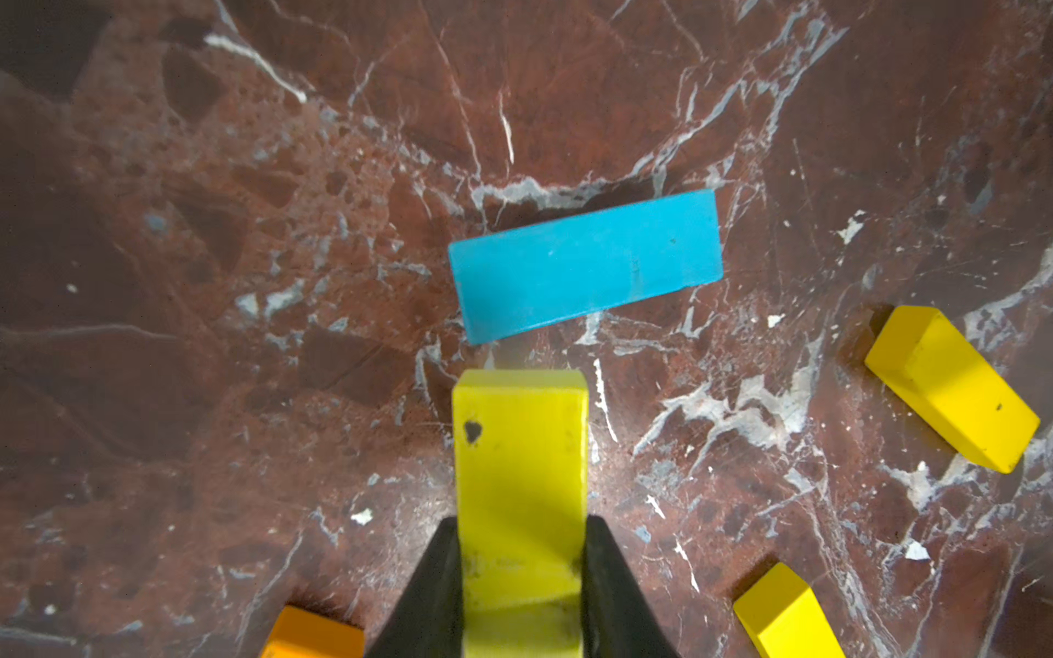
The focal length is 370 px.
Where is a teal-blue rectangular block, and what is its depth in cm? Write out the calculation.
Position in the image: (587, 265)
Edges: (458, 295), (719, 236)
Size in the image = √((719 − 458)² + (295 − 236)²) = 268 px
Physical size ≈ 9.0 cm
Depth = focal length × physical size ÷ size in the image = 370 × 9.0 ÷ 268 = 12.4 cm
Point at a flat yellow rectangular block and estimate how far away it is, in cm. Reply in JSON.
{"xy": [519, 444], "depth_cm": 7.8}
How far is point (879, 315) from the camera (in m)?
0.165
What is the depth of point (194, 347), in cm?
10.8
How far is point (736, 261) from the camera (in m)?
0.145
